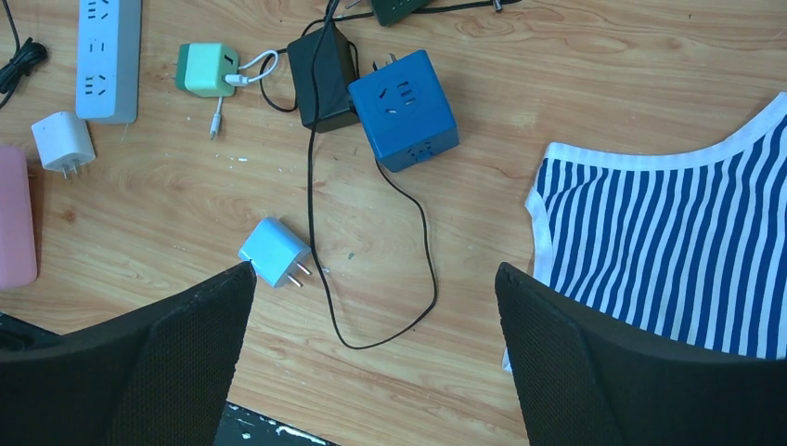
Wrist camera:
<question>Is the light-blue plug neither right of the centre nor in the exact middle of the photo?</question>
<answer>yes</answer>
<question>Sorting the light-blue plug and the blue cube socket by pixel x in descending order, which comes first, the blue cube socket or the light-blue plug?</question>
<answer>the blue cube socket</answer>
